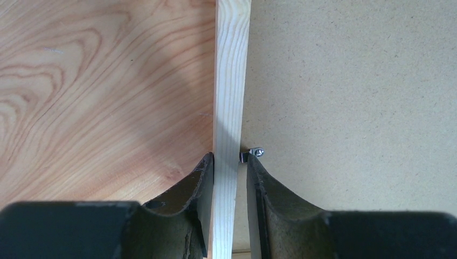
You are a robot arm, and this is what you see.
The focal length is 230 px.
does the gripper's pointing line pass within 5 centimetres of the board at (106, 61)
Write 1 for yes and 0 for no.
0
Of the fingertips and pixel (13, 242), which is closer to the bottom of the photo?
Pixel (13, 242).
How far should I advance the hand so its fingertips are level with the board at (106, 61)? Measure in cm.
2.6 centimetres.
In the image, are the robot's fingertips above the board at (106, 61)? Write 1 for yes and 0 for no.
0.
